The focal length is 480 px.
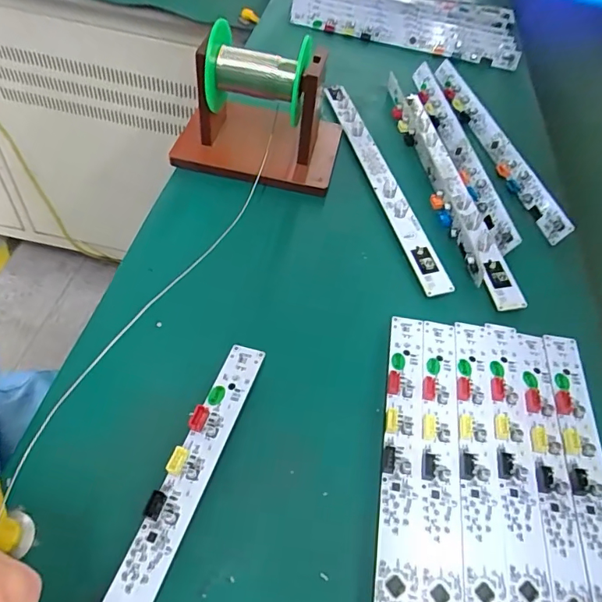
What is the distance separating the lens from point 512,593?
0.744ft

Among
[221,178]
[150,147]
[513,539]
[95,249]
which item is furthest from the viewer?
[95,249]

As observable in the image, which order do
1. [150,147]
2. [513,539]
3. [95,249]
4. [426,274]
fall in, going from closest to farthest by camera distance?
1. [513,539]
2. [426,274]
3. [150,147]
4. [95,249]

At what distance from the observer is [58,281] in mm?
1249

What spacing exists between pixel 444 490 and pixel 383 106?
41.4 cm

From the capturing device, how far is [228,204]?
38.2 cm

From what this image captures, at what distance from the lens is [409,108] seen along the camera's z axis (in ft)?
1.628

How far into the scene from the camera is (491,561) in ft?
0.771

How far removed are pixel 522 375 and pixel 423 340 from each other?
0.215ft

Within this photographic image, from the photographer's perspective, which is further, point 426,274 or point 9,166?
point 9,166

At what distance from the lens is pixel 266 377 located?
0.297 m

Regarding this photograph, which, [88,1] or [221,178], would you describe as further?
[88,1]

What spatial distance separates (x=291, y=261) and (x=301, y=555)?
21.6cm

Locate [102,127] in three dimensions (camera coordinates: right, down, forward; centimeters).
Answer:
(-37.8, -33.0, 90.7)

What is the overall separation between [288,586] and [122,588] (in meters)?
0.076

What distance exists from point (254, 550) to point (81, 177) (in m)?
0.975

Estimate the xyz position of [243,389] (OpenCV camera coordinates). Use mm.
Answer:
(-33, 52, 277)

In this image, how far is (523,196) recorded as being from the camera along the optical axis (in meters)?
0.425

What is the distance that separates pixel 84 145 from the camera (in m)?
0.951

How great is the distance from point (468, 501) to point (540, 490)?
1.63 inches

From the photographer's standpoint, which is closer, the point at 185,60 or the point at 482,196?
the point at 482,196

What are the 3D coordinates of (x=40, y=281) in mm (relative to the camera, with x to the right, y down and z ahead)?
(-672, -49, 1227)

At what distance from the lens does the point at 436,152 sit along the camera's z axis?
45.9 centimetres
